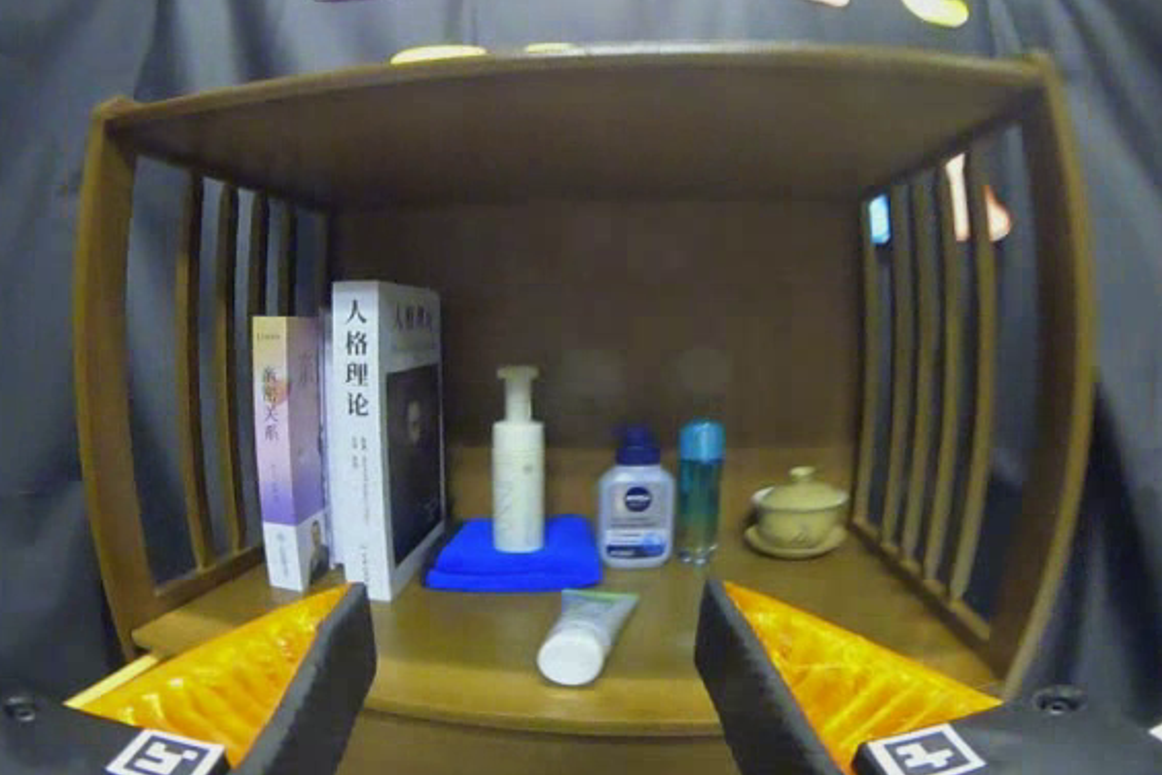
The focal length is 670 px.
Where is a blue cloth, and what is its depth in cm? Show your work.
Position in the image: (478, 570)
Endpoints: (437, 558), (598, 550)
Size in the image = √((598 − 437)² + (558 − 550)²) = 161 px
Physical size ≈ 12.4 cm
Depth = focal length × physical size ÷ size in the image = 670 × 12.4 ÷ 161 = 51.6 cm
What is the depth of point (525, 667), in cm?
35.3
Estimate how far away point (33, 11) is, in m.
0.757
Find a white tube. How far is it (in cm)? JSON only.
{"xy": [597, 611], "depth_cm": 39.0}
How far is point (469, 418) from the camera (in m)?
0.638
